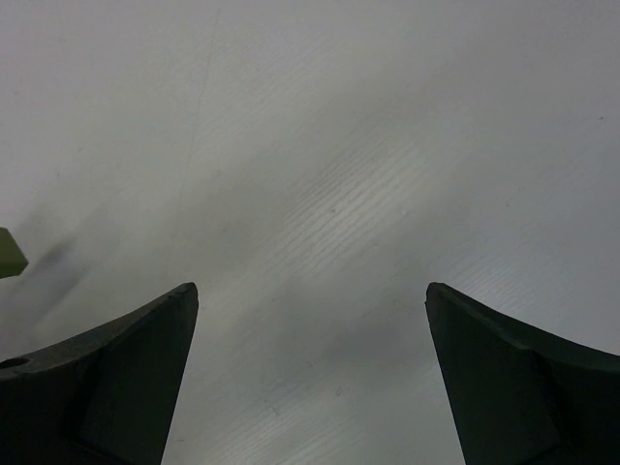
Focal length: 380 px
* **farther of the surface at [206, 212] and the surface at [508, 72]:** The surface at [206, 212]
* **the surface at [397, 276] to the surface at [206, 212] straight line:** 12cm
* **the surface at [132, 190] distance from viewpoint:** 24cm
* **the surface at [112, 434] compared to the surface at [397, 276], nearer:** The surface at [112, 434]
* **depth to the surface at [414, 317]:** 21cm
